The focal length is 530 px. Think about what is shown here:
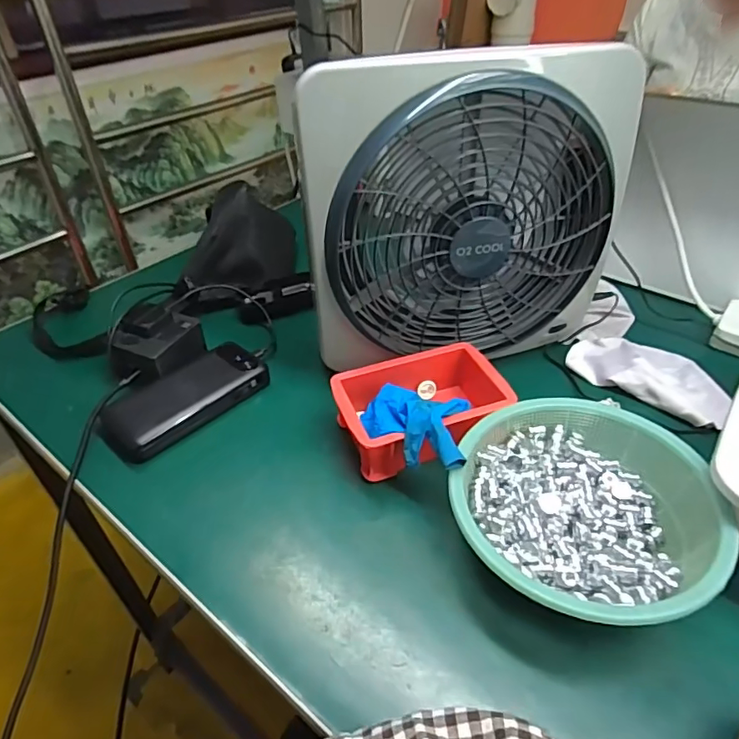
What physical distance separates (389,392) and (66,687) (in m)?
1.17

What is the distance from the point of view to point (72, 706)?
3.755ft

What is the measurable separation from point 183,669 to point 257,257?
882 mm

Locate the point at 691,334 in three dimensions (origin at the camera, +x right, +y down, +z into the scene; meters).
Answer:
(0.376, -0.041, 0.615)

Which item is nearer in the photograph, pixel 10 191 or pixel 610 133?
pixel 610 133

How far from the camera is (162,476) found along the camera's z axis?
0.48 metres

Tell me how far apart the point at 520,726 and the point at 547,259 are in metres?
0.39

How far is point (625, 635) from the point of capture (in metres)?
0.36

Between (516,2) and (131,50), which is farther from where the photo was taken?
(516,2)

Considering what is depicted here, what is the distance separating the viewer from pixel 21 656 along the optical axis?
1167 mm

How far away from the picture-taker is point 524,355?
603 millimetres

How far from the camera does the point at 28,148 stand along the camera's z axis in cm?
137.5

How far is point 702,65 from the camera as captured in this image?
112.1 centimetres

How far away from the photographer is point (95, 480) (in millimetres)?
472

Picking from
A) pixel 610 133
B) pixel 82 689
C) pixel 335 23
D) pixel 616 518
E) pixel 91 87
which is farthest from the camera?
pixel 335 23

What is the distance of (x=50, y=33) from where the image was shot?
125.3 centimetres

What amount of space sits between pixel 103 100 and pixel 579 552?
173.0cm

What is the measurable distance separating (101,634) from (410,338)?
3.787 ft

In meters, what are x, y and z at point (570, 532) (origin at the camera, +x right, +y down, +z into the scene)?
(0.153, 0.124, 0.402)

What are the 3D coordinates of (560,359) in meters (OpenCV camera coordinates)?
(0.208, -0.011, 0.577)

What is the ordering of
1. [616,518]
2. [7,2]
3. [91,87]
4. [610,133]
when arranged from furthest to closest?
[91,87], [7,2], [610,133], [616,518]

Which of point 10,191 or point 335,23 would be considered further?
point 335,23

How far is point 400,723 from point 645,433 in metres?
0.29
